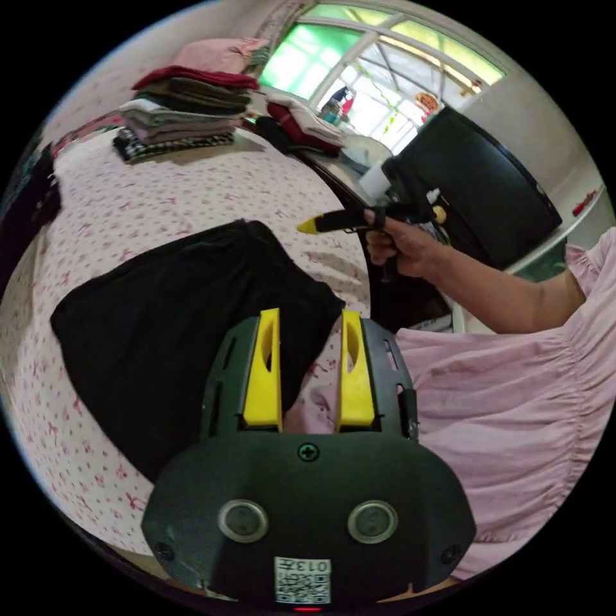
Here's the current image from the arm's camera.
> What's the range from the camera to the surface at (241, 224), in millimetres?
About 325mm.
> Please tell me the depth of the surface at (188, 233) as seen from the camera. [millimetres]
About 278mm.
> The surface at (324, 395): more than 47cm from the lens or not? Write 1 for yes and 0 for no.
0
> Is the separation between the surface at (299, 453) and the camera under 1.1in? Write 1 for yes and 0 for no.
0
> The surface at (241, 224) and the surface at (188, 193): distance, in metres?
About 0.180m.
